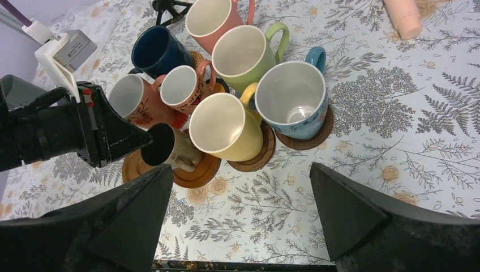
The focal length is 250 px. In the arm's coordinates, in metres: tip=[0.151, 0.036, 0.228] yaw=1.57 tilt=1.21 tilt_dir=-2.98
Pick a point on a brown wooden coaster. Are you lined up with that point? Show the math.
Brown wooden coaster: pixel (300, 144)
Going straight down, the gripper lands at: (306, 195)
Error right in the image ≈ 0.000 m
Error up in the image ≈ 0.073 m
Image right, in the arm's axes = (cos(yaw), sin(yaw)) = (cos(1.57), sin(1.57)) = (0.001, 1.000)
Image up, in the arm's axes = (-sin(yaw), cos(yaw)) = (-1.000, 0.001)
Move = error right × image right + error up × image up = 0.000 × (0.001, 1.000) + 0.073 × (-1.000, 0.001) = (-0.073, 0.000) m
Goal = tip + move = (0.151, 0.036) + (-0.073, 0.000) = (0.078, 0.036) m
Distance to move = √((-0.073)² + 0.000²) = 0.073 m
Lined up (within 0.02 m)? 0.073 ≥ 0.02, so no
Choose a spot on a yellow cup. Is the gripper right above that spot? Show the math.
Yellow cup: pixel (224, 127)
Going straight down, the gripper lands at: (306, 195)
Error right in the image ≈ -0.108 m
Error up in the image ≈ 0.103 m
Image right, in the arm's axes = (cos(yaw), sin(yaw)) = (cos(1.57), sin(1.57)) = (0.001, 1.000)
Image up, in the arm's axes = (-sin(yaw), cos(yaw)) = (-1.000, 0.001)
Move = error right × image right + error up × image up = -0.108 × (0.001, 1.000) + 0.103 × (-1.000, 0.001) = (-0.103, -0.108) m
Goal = tip + move = (0.151, 0.036) + (-0.103, -0.108) = (0.048, -0.072) m
Distance to move = √((-0.103)² + (-0.108)²) = 0.149 m
Lined up (within 0.02 m)? 0.149 ≥ 0.02, so no
